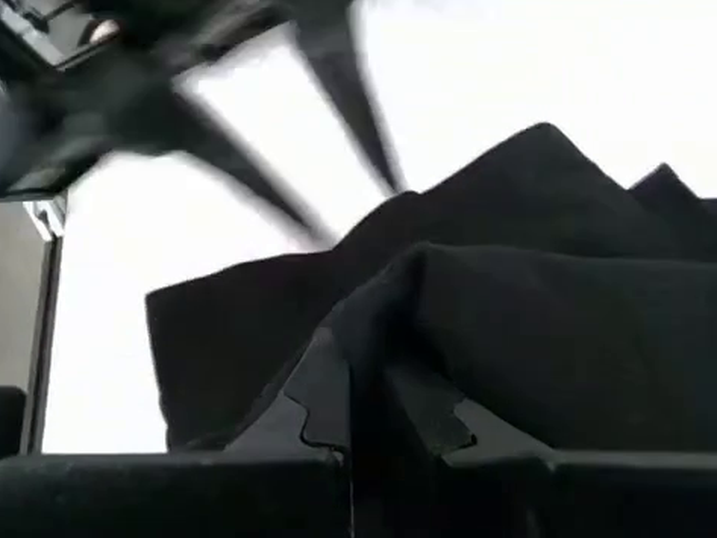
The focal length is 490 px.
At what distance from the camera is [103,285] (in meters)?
0.328

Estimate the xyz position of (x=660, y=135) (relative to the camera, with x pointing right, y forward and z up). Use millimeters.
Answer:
(149, 260, 66)

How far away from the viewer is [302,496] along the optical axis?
0.114 feet

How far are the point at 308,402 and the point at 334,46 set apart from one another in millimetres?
117

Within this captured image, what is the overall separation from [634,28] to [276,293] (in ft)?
0.822

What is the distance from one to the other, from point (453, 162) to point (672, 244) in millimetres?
113

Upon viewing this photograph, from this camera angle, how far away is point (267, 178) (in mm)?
162

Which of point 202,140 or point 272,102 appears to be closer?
point 202,140

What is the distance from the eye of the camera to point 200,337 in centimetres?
27.7

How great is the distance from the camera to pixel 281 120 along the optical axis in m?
0.345

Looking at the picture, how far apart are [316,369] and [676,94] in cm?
27.1

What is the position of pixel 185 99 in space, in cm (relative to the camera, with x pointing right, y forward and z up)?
(-5.2, 14.3, 5.1)

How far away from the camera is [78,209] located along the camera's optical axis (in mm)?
371

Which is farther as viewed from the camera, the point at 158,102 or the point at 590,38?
the point at 590,38

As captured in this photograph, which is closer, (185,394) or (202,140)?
(202,140)

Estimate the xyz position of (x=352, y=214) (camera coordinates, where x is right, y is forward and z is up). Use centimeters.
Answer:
(-0.5, 29.3, 3.2)

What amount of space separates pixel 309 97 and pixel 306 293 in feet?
0.509

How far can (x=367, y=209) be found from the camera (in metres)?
0.291

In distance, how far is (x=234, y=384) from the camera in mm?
260

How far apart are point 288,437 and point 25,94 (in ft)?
0.464

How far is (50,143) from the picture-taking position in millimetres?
141
